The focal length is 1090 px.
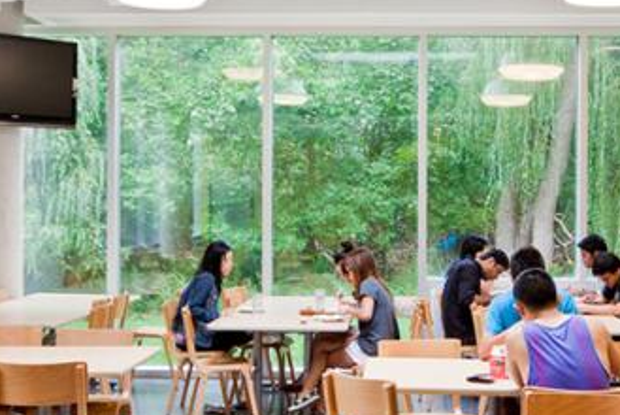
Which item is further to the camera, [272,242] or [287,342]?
[272,242]

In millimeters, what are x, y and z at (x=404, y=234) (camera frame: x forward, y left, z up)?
(10866, -943, -269)

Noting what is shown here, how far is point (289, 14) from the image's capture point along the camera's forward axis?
10.1m

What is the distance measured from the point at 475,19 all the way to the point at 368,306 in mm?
3602

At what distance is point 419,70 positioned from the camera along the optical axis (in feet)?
35.3

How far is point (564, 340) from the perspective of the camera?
4.86m

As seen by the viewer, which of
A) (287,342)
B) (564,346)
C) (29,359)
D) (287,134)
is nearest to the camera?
(564,346)

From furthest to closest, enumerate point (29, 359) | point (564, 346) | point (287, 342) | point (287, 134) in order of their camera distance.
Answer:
1. point (287, 134)
2. point (287, 342)
3. point (29, 359)
4. point (564, 346)

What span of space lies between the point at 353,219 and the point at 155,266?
2.04m

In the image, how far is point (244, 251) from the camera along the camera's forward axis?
11.0 metres

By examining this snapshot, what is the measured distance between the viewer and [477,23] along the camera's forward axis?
10507 millimetres

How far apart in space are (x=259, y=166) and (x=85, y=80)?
77.2 inches

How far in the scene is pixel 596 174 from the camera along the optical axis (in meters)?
10.7

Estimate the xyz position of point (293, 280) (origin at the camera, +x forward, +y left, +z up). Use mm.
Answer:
(10938, 163, -715)

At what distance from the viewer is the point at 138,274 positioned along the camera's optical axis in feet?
36.5

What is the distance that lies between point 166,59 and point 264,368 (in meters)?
3.50

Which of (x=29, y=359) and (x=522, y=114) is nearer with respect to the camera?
(x=29, y=359)

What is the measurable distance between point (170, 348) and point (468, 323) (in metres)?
2.35

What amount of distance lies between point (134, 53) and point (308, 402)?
4401 millimetres

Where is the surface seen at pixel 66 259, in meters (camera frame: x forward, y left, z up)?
(11.23, 2.45, -0.51)

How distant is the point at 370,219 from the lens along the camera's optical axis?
10897mm

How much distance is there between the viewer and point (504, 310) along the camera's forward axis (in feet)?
21.3

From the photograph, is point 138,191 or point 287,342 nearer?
point 287,342
